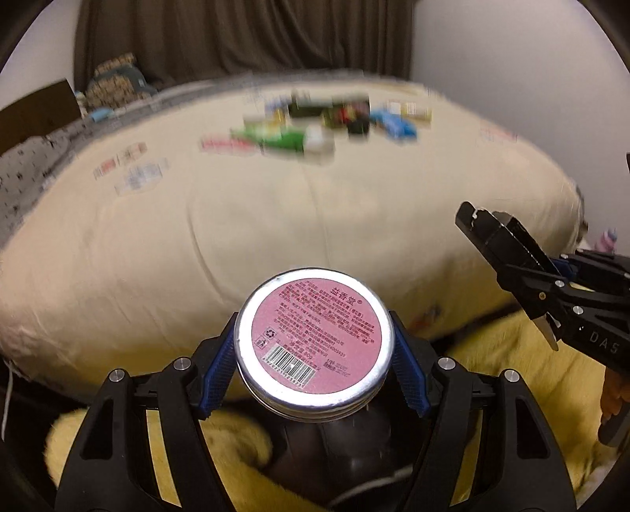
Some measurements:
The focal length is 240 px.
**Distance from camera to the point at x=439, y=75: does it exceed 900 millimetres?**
Yes

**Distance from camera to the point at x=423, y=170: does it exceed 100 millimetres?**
Yes

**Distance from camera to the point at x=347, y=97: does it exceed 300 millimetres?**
Yes

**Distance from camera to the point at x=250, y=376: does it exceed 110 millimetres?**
No

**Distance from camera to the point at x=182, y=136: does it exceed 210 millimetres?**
Yes

